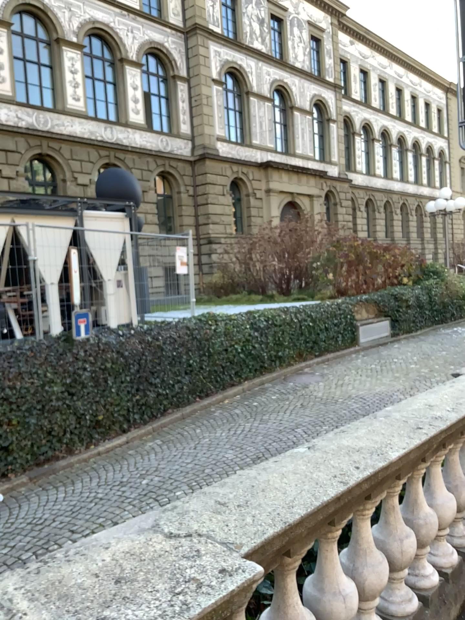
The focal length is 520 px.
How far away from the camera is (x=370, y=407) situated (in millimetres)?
2391

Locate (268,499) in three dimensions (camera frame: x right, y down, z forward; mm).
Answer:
(102, 537, 1421)

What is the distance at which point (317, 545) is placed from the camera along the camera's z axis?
1802 millimetres

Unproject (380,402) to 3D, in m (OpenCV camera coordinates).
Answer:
(0.71, 0.47, 2.49)

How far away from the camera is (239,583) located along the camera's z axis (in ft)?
3.55

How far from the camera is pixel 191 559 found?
113cm

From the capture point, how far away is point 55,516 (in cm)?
139

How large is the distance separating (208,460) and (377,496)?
0.67 meters

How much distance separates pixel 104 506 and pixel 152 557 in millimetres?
344

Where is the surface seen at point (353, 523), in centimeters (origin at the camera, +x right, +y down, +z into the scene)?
(46, 83, 195)

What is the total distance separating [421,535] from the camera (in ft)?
8.05

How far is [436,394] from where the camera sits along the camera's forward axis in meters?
2.57

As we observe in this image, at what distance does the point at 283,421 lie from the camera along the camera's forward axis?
2176 mm

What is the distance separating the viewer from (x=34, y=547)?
3.96ft
